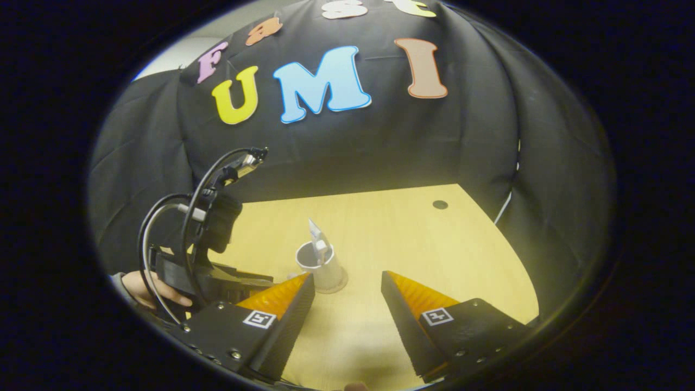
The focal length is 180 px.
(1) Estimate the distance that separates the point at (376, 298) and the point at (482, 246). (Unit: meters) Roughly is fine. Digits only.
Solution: 0.30
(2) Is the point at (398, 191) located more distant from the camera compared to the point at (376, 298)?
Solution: yep
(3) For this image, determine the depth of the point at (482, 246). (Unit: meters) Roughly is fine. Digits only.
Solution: 0.33
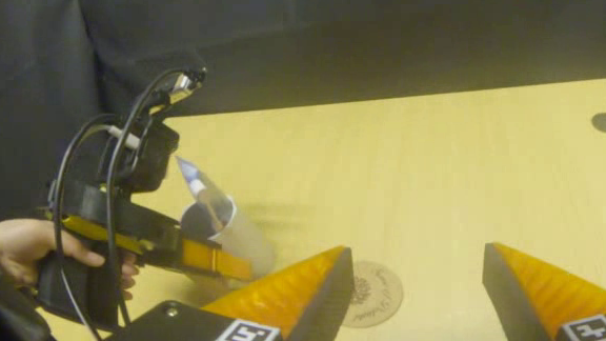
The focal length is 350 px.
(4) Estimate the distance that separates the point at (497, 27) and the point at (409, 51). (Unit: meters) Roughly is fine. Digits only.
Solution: 0.16
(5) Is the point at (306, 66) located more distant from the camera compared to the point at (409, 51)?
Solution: yep
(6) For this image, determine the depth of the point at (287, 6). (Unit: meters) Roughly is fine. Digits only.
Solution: 0.56
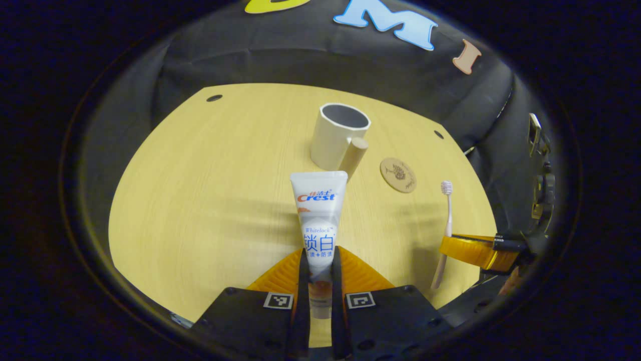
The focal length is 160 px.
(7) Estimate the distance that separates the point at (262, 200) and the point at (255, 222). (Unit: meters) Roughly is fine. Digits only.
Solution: 0.04
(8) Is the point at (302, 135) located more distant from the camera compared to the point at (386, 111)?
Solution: nope
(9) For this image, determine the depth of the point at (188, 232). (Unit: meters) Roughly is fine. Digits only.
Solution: 0.15
